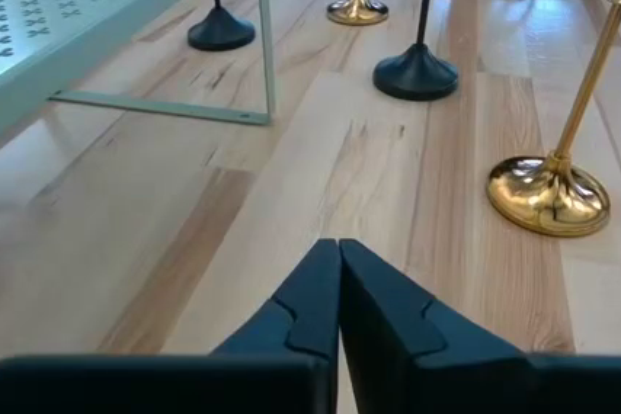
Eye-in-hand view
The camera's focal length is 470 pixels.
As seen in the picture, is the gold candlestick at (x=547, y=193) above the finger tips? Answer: yes
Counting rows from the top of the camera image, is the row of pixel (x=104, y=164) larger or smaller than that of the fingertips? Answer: smaller
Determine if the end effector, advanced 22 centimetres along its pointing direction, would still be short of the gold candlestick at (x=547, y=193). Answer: no
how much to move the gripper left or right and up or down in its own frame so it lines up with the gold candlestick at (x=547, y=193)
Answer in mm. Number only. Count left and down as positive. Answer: (-133, 43)
